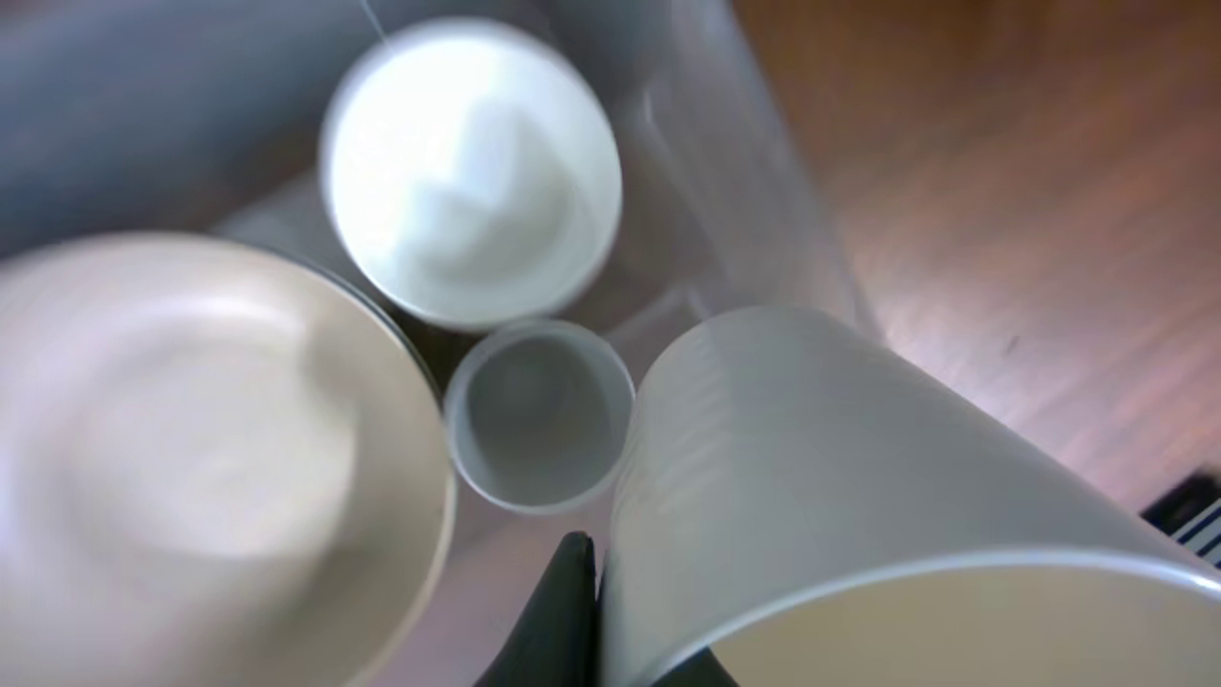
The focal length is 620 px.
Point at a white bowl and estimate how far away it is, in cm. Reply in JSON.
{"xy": [472, 180], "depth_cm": 30.1}
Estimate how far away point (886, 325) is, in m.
0.388
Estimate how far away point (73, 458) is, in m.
0.264
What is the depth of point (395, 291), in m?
0.260
